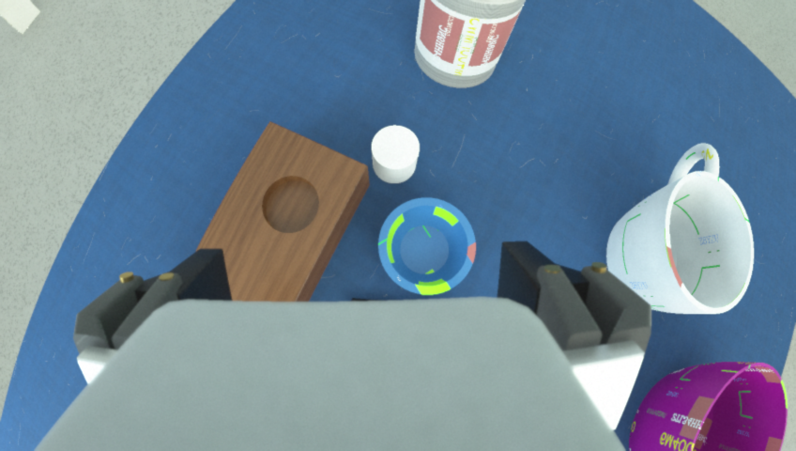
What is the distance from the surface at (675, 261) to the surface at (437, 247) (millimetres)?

Roughly 173 mm.

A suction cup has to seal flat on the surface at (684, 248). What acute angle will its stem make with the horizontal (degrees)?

Roughly 10°.

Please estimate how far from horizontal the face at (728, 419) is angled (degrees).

Roughly 77°.

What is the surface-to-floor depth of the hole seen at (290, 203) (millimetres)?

Roughly 8 mm.

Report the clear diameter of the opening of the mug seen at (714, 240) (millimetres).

Roughly 72 mm.

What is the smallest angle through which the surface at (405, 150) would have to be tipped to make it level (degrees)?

Roughly 0°.

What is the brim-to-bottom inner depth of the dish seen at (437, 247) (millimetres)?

Roughly 16 mm.

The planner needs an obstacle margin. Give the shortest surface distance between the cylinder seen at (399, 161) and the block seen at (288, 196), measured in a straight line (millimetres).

Roughly 7 mm.

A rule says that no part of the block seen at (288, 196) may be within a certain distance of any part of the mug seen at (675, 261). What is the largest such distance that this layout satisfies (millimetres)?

Roughly 151 mm.

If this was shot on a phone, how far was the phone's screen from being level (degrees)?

Roughly 12°.

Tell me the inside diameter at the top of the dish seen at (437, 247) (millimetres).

Roughly 43 mm.

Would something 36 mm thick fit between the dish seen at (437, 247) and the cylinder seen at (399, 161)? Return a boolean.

False

